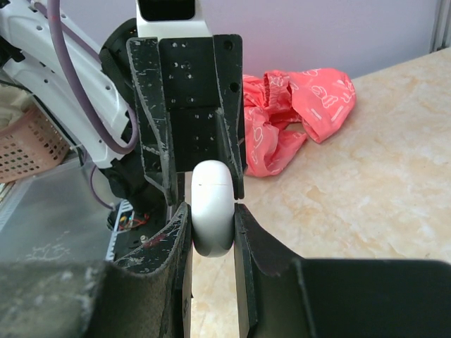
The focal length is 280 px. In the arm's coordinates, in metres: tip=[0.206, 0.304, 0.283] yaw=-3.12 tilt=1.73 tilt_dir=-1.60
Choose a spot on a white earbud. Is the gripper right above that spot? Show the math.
White earbud: pixel (212, 186)
Spot straight below the gripper: (218, 208)
Gap right in the image ≈ 0.003 m
Gap up in the image ≈ -0.006 m, ignoring height (the point only appears above the landing spot because of the viewpoint)
Image right, in the arm's axes = (cos(yaw), sin(yaw)) = (cos(-3.12), sin(-3.12)) = (-1.000, -0.022)
Image up, in the arm's axes = (-sin(yaw), cos(yaw)) = (0.022, -1.000)
Move = gap right × image right + gap up × image up = 0.003 × (-1.000, -0.022) + (-0.006) × (0.022, -1.000) = (-0.003, 0.006) m
Goal = tip + move = (0.206, 0.304) + (-0.003, 0.006) = (0.203, 0.310) m
Distance to move = √((-0.003)² + 0.006²) = 0.007 m
Lined up (within 0.02 m)? 0.007 < 0.02, so yes
